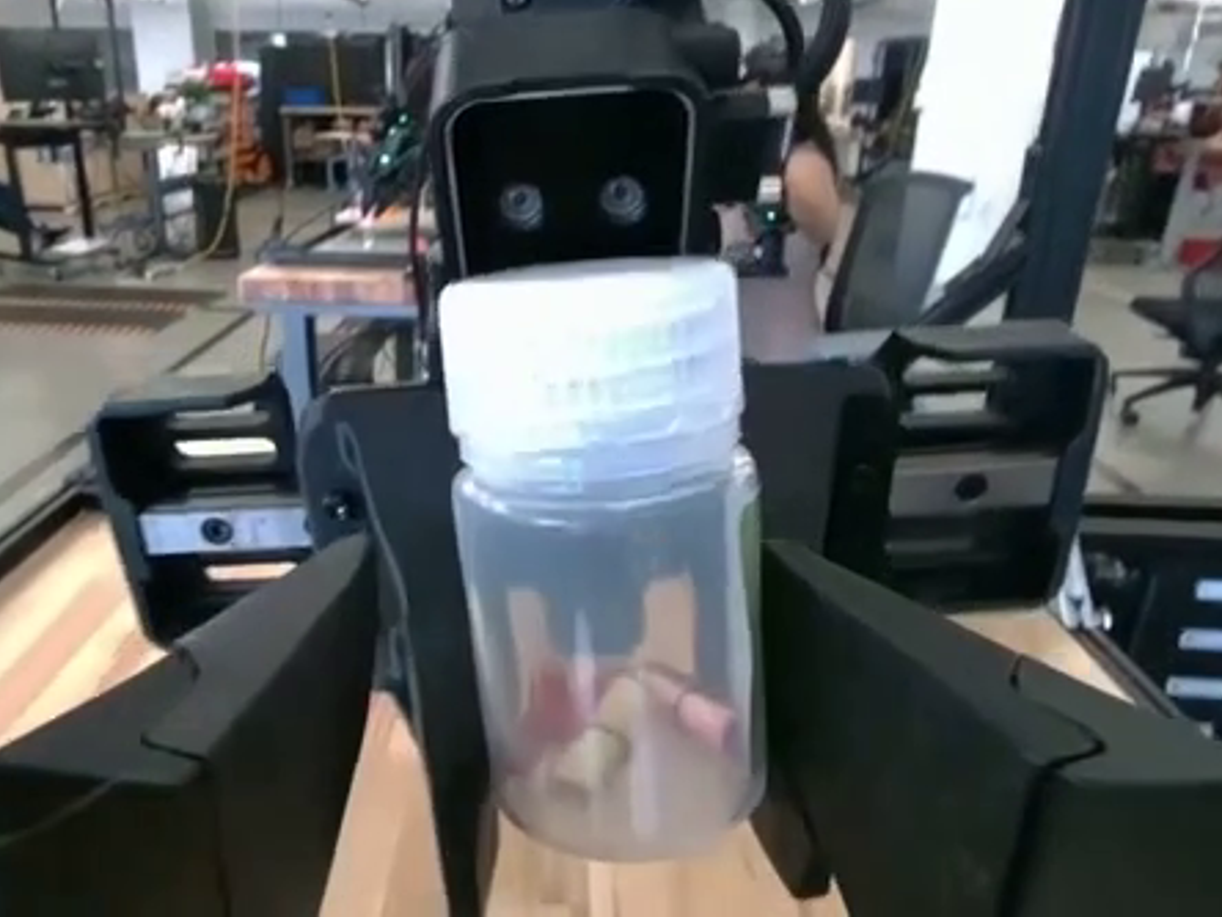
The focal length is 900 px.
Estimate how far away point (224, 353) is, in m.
3.948
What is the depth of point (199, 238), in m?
5.450
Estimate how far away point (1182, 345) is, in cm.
321.2
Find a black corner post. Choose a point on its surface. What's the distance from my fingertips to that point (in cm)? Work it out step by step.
Where the fingertips would meet: at (583, 584), depth ≈ 11.0 cm
Black corner post: at (1060, 224), depth ≈ 59.2 cm
Ahead = object depth - fingertip depth = 59.2 - 11.0 = 48.2 cm
Right of the fingertips ≈ 36.5 cm
Down from the fingertips ≈ -15.6 cm
Straight-line distance = sqrt(ahead^2 + right^2 + down^2) = sqrt(48.2^2 + 36.5^2 + (-15.6)^2) = 62.4 cm
